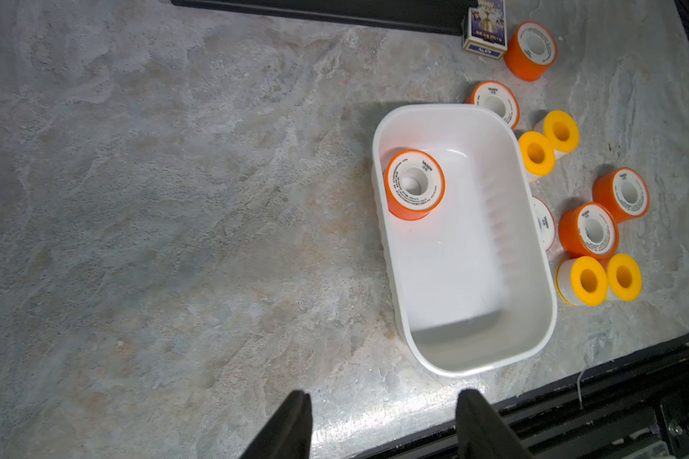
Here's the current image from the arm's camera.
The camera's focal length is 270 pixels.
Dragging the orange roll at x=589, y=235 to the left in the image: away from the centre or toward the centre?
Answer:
toward the centre
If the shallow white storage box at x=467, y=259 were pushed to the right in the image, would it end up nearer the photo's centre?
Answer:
no
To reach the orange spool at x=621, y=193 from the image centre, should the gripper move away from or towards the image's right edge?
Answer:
towards
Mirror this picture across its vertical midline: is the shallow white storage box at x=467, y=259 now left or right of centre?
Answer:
left
